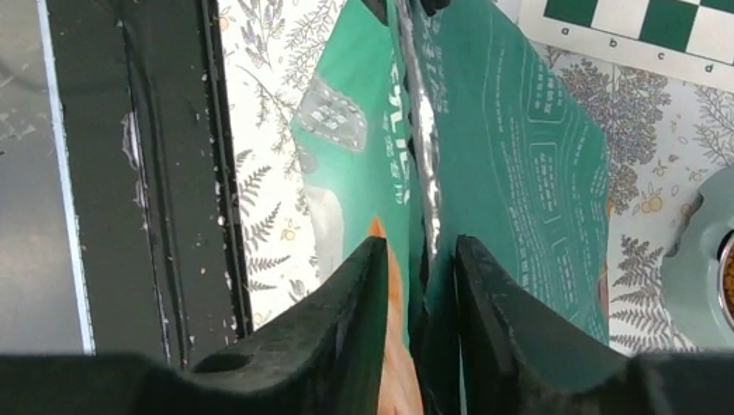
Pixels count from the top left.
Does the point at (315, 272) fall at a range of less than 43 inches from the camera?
yes
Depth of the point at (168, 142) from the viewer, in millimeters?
about 497 millimeters
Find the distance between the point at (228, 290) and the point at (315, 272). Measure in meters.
about 0.073 meters
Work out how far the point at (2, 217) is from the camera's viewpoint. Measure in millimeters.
about 522 millimeters
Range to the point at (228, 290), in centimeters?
about 50.5 centimeters
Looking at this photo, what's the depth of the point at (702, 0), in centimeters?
about 42.6 centimeters
